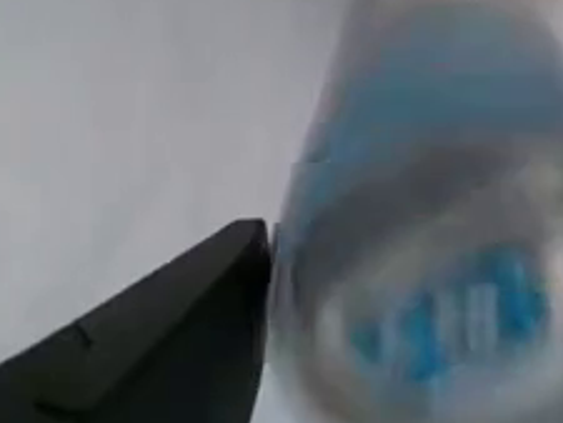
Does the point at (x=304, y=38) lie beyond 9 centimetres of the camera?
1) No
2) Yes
2)

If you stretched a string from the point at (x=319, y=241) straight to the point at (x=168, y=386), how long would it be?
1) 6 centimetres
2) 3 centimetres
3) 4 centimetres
2)

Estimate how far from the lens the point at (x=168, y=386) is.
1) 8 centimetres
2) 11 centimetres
1)

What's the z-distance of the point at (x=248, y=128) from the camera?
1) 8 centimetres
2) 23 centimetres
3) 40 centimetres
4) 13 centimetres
2)

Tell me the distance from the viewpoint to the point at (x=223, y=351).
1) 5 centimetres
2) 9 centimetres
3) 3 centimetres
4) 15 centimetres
2)

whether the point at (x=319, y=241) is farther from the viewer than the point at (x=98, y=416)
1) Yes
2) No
1)

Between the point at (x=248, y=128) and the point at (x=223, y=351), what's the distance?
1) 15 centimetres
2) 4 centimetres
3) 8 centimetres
1)

